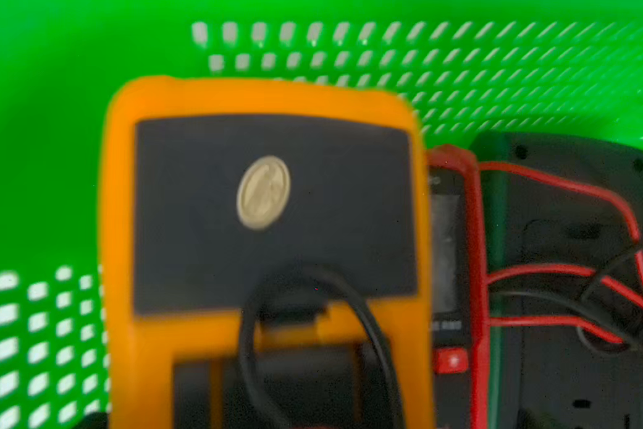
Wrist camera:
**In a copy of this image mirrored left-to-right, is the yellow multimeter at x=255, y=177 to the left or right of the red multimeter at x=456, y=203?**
right

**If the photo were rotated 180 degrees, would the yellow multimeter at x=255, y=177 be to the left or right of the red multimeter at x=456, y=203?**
right

